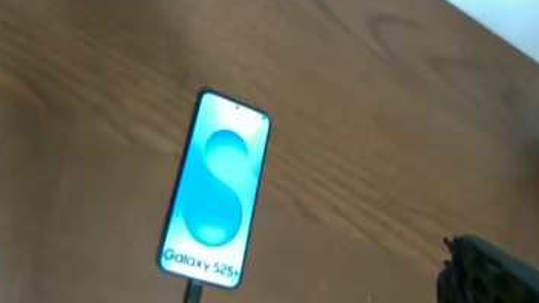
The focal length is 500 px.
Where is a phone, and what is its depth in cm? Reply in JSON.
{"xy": [204, 241], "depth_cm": 40.4}
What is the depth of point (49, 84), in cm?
39.1
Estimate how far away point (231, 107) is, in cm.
44.9
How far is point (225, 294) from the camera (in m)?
0.41
